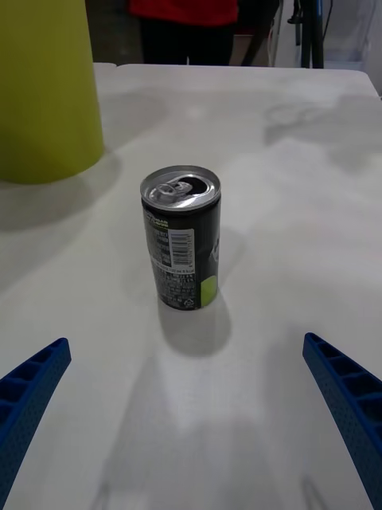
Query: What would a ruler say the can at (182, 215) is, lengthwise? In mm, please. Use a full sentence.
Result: The longest visible dimension of the can at (182, 215) is 110 mm.
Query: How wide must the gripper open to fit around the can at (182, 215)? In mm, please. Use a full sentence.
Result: Measured across, the can at (182, 215) comes to 50 mm.
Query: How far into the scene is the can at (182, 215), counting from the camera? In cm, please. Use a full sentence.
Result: The distance between the lens and the can at (182, 215) is 18.7 cm.
